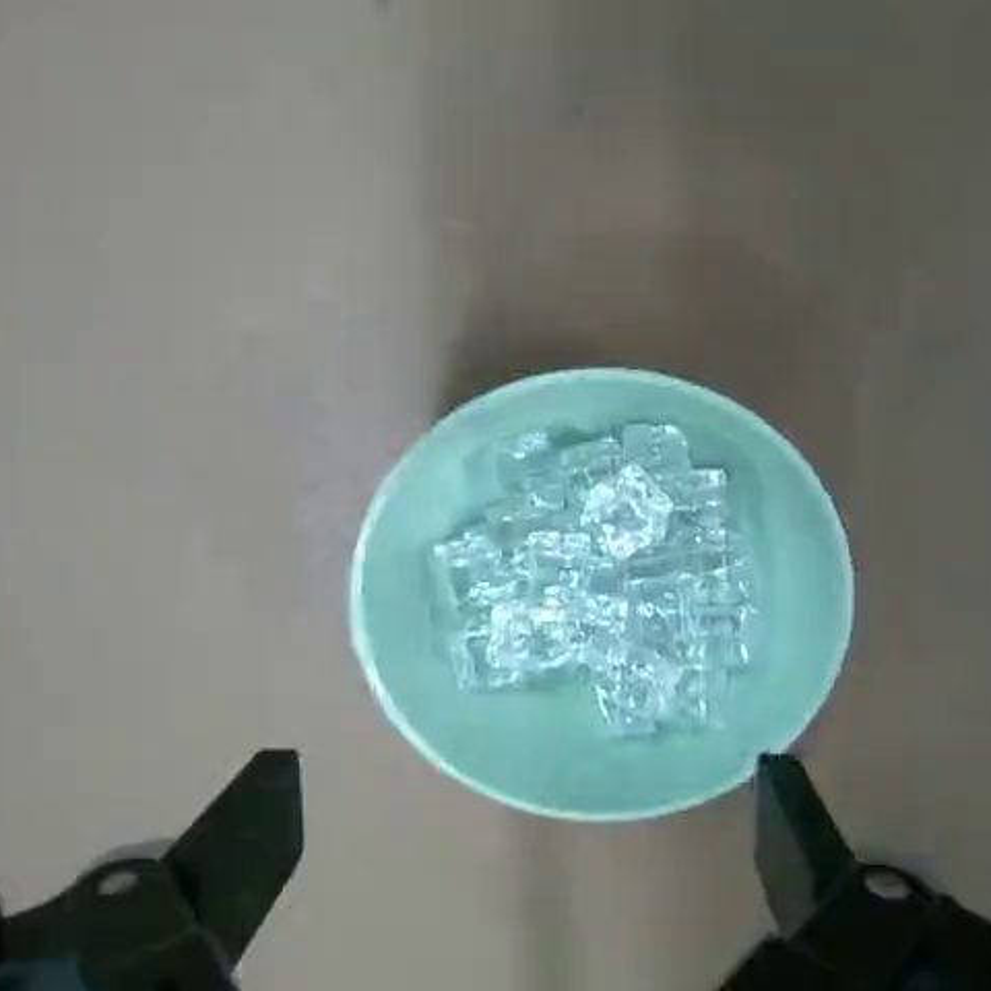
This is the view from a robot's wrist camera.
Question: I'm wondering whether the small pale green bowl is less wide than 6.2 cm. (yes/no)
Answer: no

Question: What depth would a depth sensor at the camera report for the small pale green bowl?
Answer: The camera is 25.1 cm from the small pale green bowl.

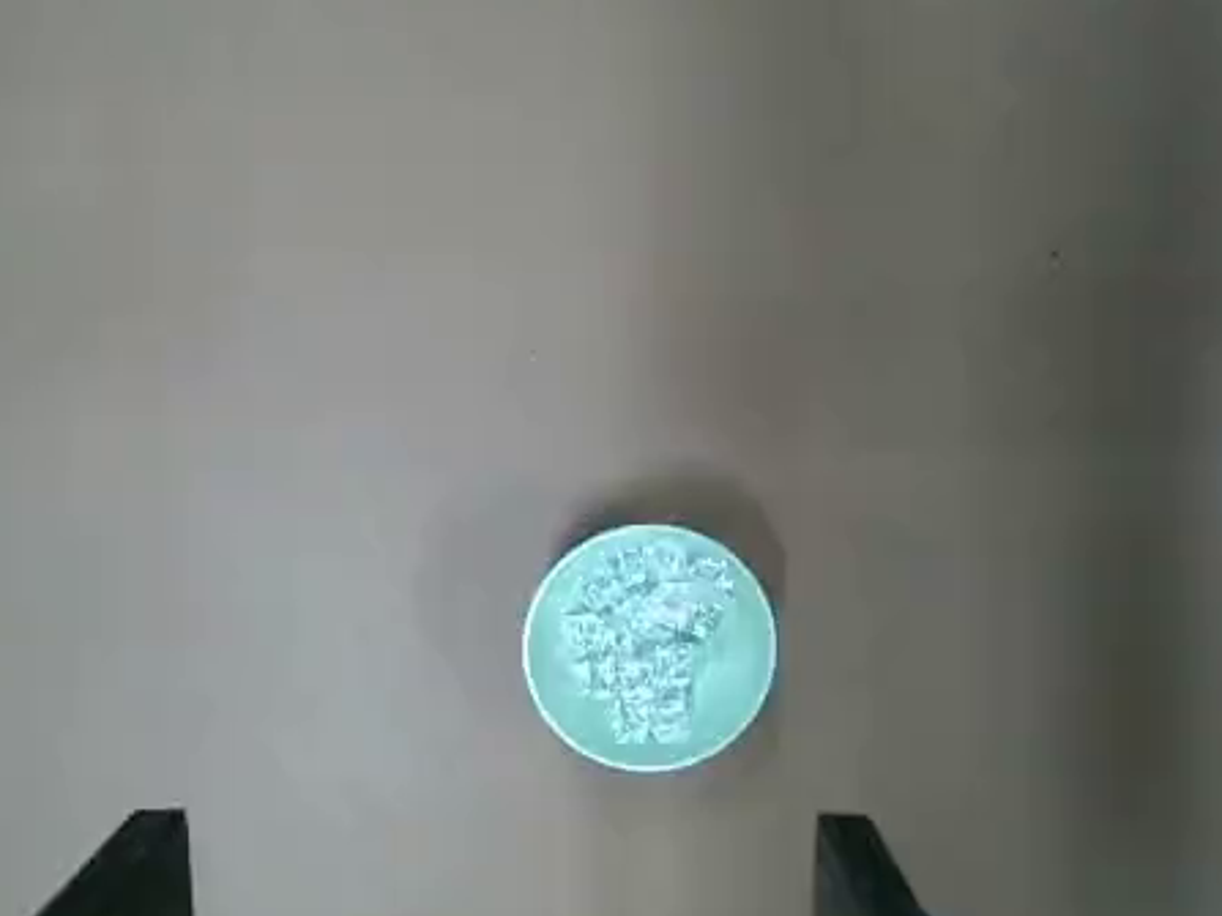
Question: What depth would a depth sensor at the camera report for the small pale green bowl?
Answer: The camera is 59.6 cm from the small pale green bowl.

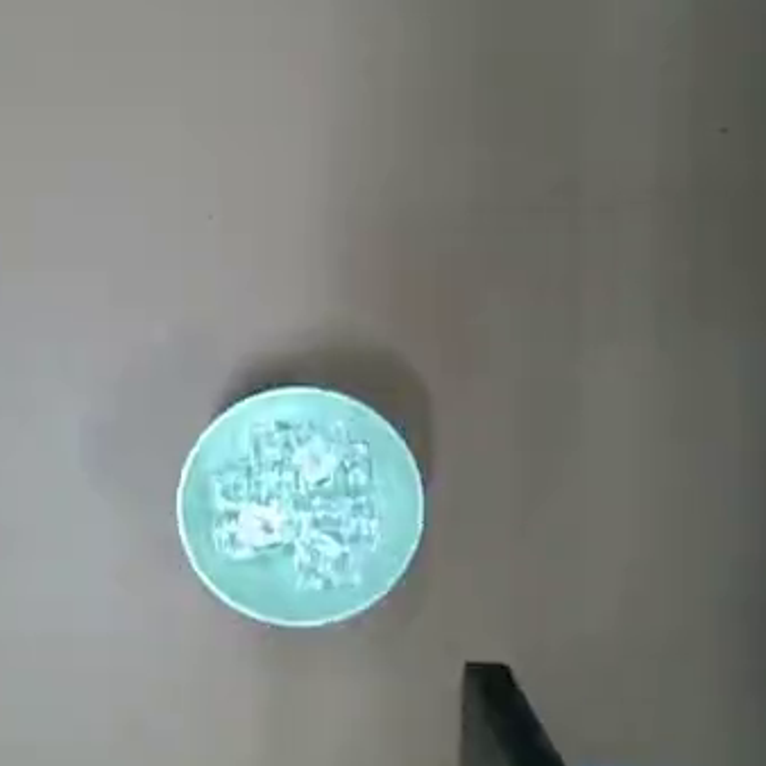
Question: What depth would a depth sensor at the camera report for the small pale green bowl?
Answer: The camera is 50.6 cm from the small pale green bowl.

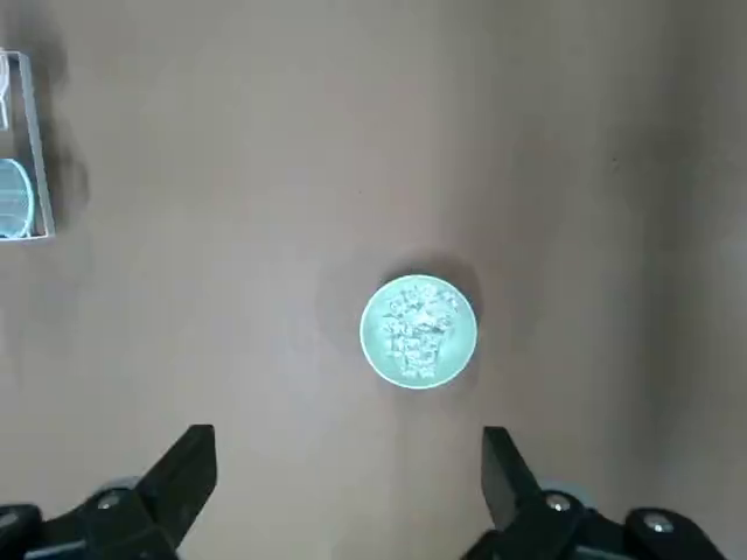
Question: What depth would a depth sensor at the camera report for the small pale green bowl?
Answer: The camera is 55.7 cm from the small pale green bowl.

